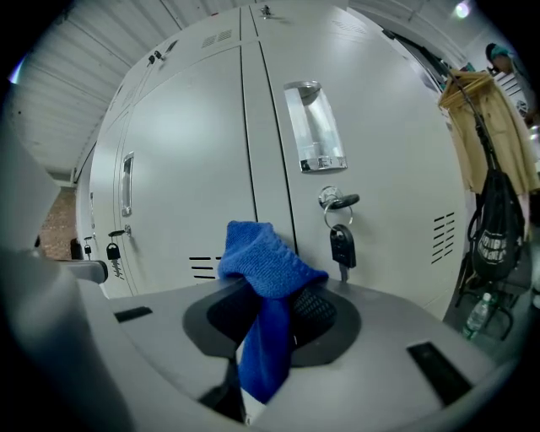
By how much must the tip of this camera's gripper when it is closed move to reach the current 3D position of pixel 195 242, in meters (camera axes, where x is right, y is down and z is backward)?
(-0.074, -0.020, -0.018)

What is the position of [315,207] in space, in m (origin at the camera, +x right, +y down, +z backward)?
(0.039, -0.005, -0.108)

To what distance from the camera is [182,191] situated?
125mm

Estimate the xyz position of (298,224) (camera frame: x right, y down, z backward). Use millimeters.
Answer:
(24, 10, -110)

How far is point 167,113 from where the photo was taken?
0.423ft

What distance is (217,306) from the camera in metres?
0.06

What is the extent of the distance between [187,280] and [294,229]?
0.14m

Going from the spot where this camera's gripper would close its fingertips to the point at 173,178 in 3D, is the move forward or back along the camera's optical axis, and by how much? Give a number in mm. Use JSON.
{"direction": "forward", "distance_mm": 20}

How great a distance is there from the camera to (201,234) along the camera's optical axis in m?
0.12

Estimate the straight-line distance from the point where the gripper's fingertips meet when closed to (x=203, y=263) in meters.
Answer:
0.07

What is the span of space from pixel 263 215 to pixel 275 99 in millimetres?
123

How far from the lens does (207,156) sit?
4.72 inches

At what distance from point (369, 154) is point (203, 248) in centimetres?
19.4

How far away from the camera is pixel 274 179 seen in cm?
11.2

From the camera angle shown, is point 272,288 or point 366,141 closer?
point 272,288

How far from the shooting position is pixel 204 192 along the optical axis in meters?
0.12

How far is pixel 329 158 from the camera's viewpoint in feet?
0.34

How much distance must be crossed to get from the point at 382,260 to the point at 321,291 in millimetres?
91

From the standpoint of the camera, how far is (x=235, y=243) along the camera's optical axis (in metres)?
0.11

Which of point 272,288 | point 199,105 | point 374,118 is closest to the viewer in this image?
point 272,288

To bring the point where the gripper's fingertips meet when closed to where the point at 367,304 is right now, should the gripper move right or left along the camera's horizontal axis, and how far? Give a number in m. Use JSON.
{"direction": "right", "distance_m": 0.055}

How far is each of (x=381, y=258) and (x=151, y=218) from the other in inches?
10.88

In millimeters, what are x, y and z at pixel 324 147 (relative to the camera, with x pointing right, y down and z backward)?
(50, -60, -105)

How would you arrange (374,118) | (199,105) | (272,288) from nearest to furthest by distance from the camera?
(272,288) < (374,118) < (199,105)

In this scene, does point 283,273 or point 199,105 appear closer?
point 283,273
